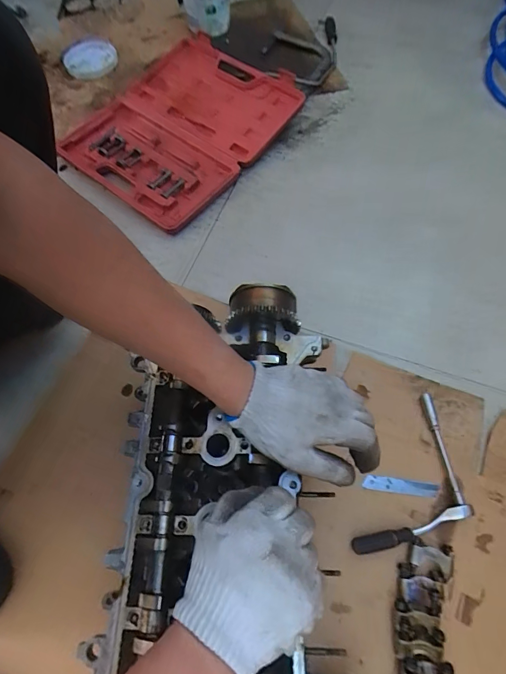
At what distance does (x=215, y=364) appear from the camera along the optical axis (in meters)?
0.322

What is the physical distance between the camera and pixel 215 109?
743 millimetres

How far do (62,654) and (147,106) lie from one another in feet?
2.964

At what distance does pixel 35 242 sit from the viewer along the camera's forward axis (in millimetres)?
249

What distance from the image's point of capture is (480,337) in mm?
578

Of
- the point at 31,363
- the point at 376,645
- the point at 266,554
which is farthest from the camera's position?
the point at 31,363

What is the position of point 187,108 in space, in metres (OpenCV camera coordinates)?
(-0.129, -0.451, 0.743)

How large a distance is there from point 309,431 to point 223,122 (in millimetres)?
656

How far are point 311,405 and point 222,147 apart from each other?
57.1 centimetres

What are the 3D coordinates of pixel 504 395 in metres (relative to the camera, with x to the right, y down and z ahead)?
(0.367, 0.085, 0.550)

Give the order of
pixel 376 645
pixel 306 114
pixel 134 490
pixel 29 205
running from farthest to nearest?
pixel 306 114, pixel 376 645, pixel 134 490, pixel 29 205

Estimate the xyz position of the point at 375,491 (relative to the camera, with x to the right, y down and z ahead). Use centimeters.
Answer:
(15.8, 20.0, 48.6)

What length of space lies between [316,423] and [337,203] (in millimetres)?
494

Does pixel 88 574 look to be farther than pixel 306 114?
No

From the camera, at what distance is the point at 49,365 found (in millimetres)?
569

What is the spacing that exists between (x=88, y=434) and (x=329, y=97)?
0.839 m

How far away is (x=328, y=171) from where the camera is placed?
0.713 meters

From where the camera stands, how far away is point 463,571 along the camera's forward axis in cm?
44.3

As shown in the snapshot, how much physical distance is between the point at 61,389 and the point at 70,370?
3.0 centimetres

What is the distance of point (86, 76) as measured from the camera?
0.833m

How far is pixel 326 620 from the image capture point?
0.432 m

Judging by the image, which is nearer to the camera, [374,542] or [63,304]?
[63,304]

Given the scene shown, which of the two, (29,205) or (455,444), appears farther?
(455,444)
